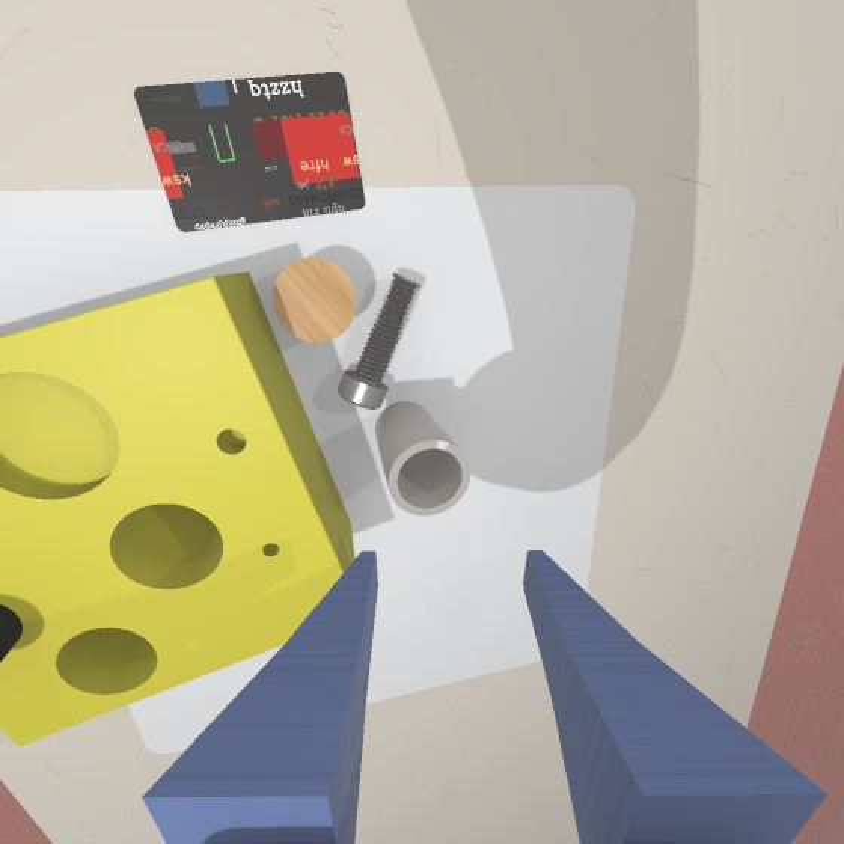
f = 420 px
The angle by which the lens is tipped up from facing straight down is 24 deg.
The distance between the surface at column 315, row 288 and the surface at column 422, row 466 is 10.7 cm.
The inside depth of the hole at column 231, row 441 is 1.1 cm.
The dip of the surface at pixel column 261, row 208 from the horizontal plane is 0 deg.
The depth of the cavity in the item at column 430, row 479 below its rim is 6.1 cm.
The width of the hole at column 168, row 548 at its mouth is 3.9 cm.
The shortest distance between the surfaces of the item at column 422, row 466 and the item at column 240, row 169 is 10.0 cm.
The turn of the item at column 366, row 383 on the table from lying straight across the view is 66 deg.
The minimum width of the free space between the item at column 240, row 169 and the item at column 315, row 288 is 1.9 cm.
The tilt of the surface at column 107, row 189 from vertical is 87 deg.
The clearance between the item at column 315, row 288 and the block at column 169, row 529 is 0.9 cm.
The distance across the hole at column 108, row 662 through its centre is 3.6 cm.
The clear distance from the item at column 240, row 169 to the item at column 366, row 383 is 3.3 cm.
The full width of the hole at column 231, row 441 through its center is 1.0 cm.
